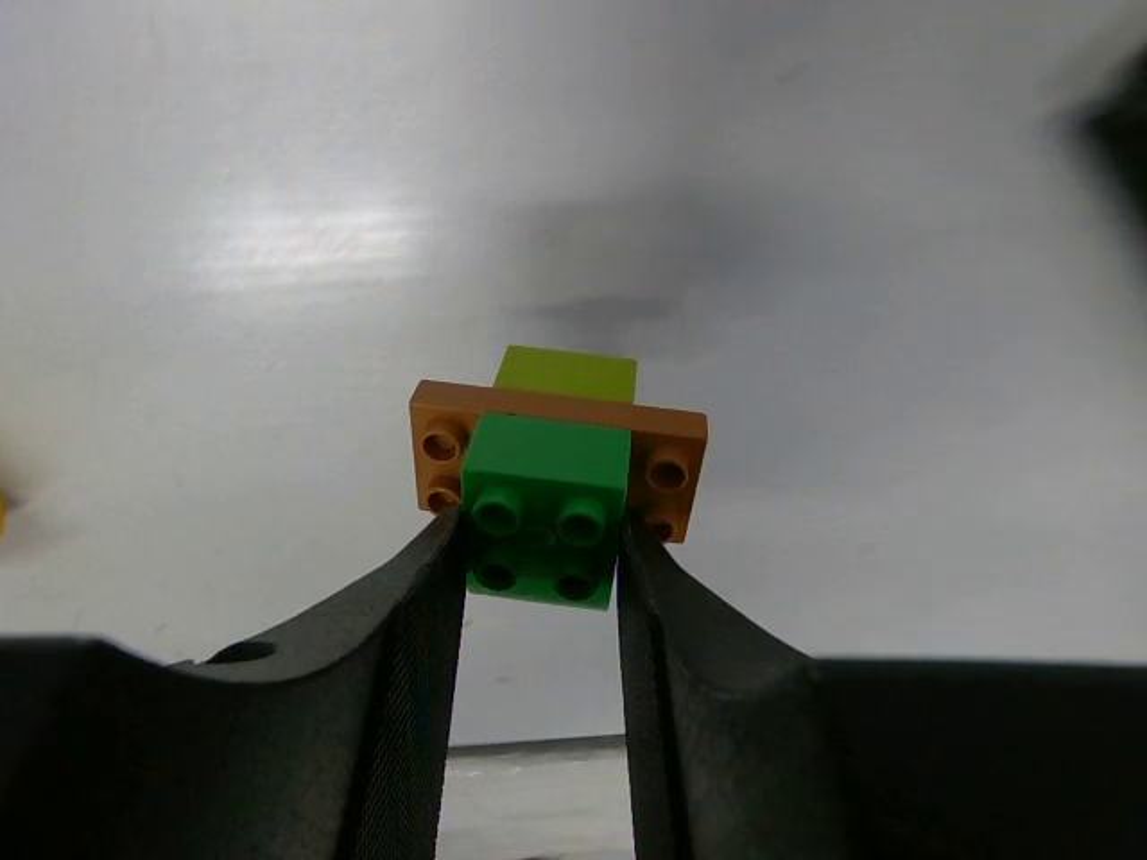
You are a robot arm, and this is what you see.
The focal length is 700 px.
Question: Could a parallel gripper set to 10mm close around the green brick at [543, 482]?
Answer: no

